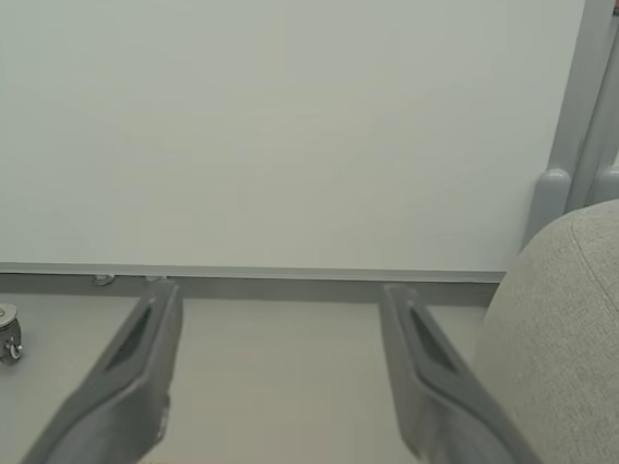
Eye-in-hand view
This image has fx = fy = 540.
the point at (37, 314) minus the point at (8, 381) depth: 0.130 meters
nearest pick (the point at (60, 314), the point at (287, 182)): the point at (287, 182)
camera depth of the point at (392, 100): 0.673 meters
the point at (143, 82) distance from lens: 0.676 meters
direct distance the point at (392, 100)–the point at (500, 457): 0.635 meters
